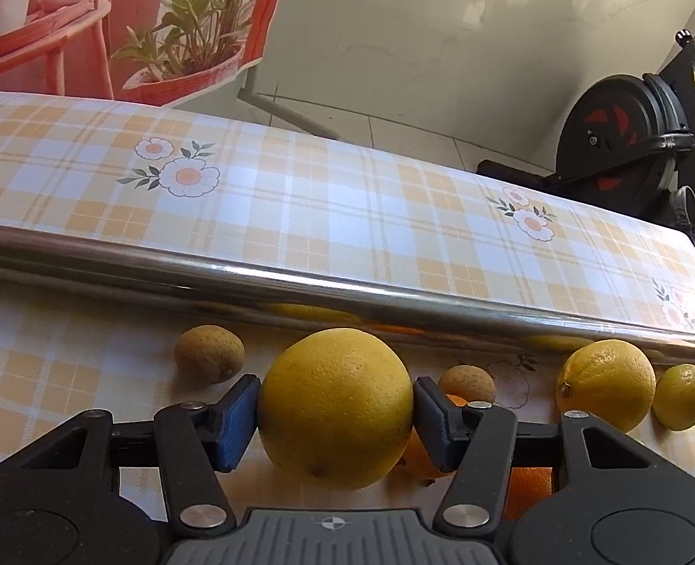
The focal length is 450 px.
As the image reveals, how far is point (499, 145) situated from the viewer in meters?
1.427

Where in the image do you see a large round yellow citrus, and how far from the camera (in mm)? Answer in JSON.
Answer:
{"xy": [336, 406], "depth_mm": 125}

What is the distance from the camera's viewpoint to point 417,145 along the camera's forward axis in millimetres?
1318

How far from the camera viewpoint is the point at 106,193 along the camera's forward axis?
239 mm

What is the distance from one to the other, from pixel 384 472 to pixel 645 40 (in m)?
1.640

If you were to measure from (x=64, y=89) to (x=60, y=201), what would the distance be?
463 mm

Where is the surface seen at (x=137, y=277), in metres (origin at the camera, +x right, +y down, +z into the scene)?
(-0.095, -0.002, 0.186)

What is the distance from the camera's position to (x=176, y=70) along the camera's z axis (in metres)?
0.755

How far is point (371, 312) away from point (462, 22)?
3.957ft

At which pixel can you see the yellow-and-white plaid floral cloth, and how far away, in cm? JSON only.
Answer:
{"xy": [282, 209], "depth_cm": 27.3}

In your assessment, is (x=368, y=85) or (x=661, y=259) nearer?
(x=661, y=259)

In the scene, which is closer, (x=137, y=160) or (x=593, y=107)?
(x=137, y=160)

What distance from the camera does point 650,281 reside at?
0.359 m

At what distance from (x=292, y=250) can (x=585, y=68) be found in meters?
1.421

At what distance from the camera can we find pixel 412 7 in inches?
41.48

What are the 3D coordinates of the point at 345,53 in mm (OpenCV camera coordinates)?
(-3, -647, 1148)

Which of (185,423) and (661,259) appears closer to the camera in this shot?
(185,423)

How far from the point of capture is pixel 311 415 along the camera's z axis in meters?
0.125

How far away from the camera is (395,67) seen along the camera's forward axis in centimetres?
119.7
